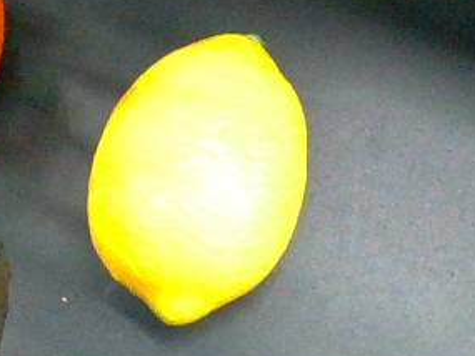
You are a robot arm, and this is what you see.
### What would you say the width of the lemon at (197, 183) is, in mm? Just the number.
73

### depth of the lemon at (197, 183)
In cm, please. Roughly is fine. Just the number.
18

